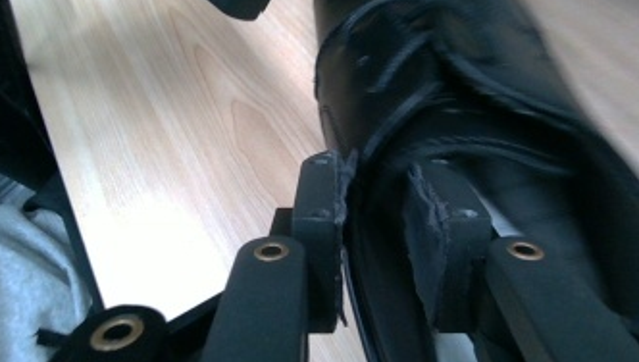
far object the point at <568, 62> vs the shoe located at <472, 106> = point at <568, 62>
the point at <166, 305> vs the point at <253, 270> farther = point at <166, 305>
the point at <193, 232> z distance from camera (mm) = 238
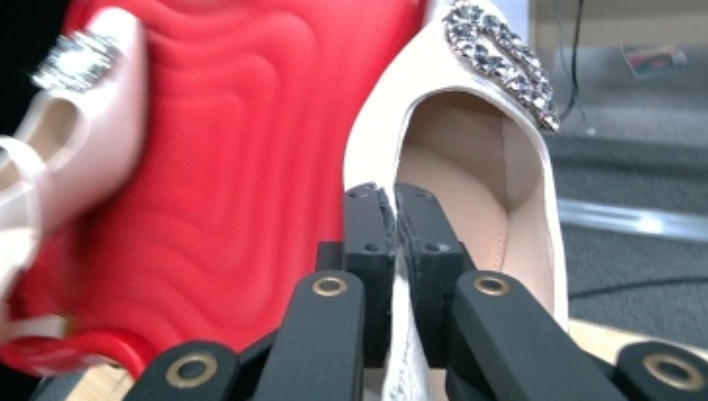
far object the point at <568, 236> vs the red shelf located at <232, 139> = point at <568, 236>
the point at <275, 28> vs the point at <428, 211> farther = point at <275, 28>
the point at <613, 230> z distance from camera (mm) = 1254
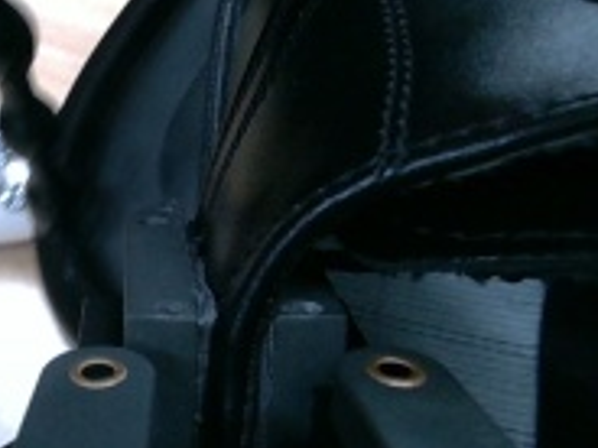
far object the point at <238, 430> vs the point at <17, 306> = point at <17, 306>
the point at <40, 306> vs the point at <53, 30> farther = point at <53, 30>
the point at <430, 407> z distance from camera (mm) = 71
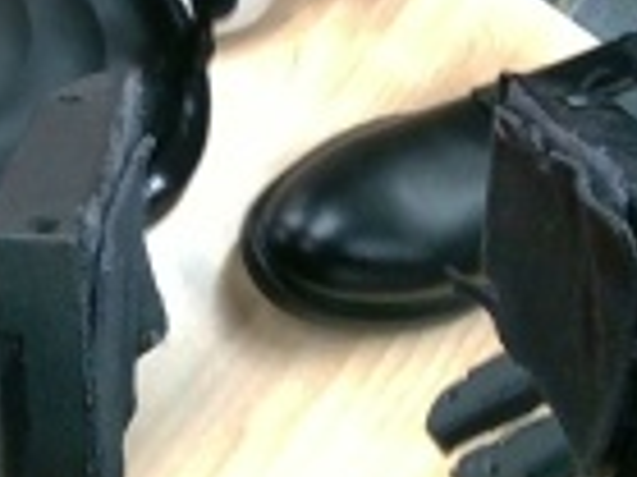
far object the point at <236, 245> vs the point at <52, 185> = point at <236, 245>
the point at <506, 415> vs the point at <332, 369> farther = point at <332, 369>
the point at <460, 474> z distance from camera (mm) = 282
